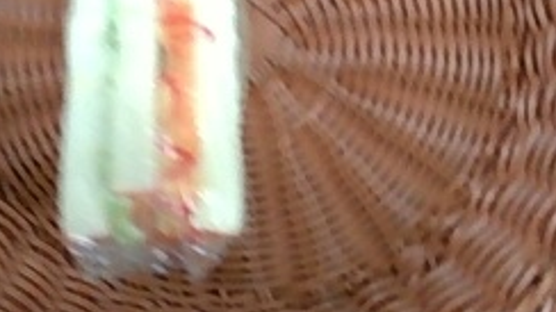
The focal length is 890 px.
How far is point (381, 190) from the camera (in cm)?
34.1
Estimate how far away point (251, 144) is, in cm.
33.9
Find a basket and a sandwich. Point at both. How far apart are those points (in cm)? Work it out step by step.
Basket: pixel (513, 14), depth ≈ 33.6 cm
Sandwich: pixel (156, 55), depth ≈ 24.9 cm
Gap in the image plane ≈ 13.5 cm
Depth gap = 33.6 − 24.9 = 8.7 cm
Total distance = √(gap in the image plane² + depth gap²) = √(13.5² + 8.7²) = 16.1 cm
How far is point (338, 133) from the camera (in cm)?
33.8
